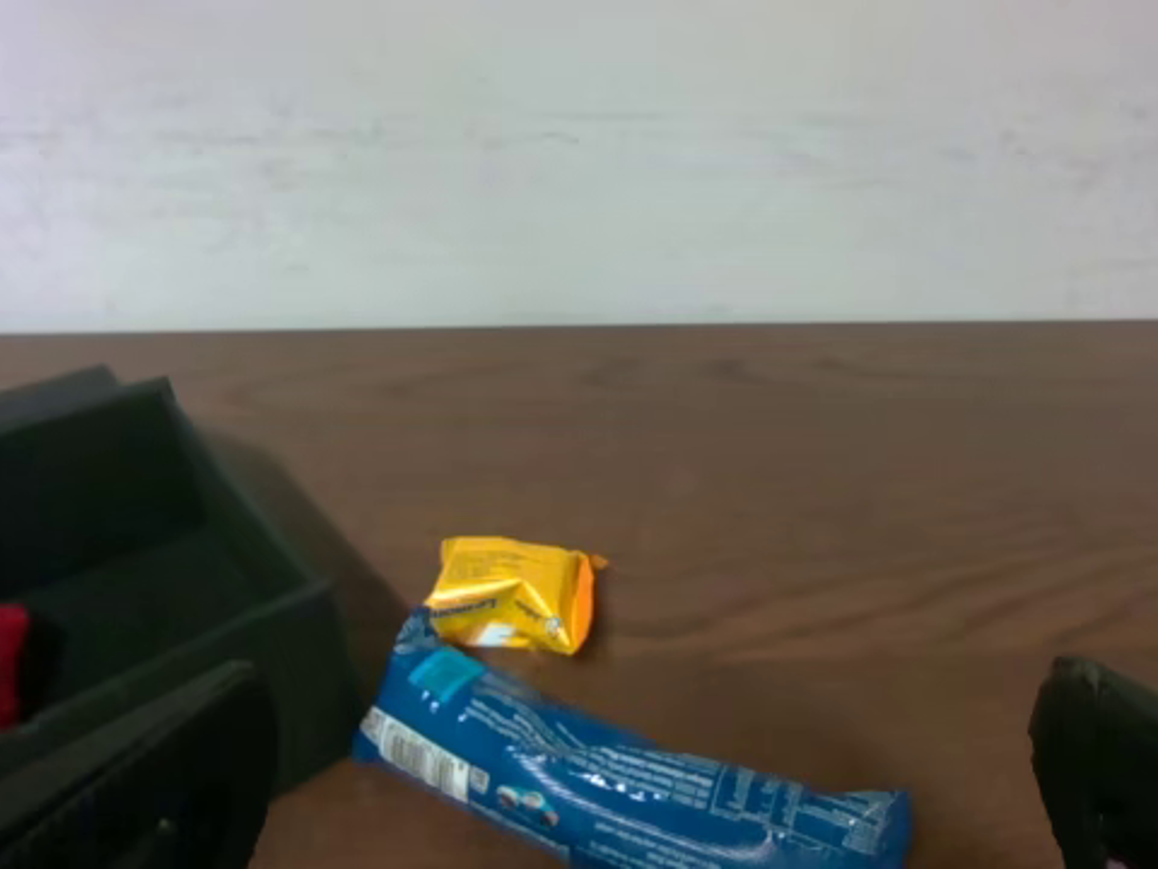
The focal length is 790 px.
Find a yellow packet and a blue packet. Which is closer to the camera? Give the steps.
Yellow packet: at (507, 599), depth ≈ 30.8 cm
Blue packet: at (621, 805), depth ≈ 22.2 cm
Comparison: 22.2 < 30.8
Closer to the camera: blue packet
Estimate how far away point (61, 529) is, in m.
0.35
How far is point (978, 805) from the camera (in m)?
0.26
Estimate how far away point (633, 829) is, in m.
0.22
